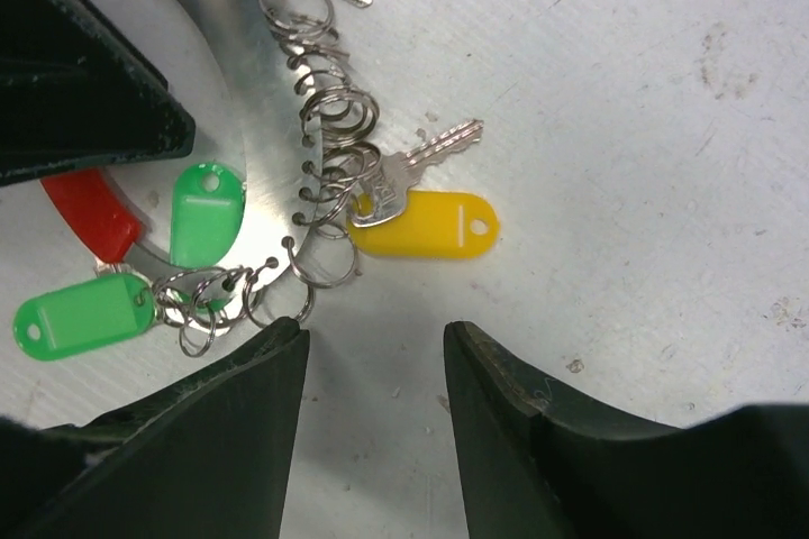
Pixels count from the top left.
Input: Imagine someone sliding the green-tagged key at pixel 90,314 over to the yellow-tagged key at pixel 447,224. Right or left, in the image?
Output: right
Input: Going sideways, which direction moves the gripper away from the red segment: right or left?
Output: right
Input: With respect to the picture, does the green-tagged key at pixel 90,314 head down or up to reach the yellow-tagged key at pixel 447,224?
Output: up
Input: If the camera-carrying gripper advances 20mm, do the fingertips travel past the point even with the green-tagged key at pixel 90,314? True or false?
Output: true
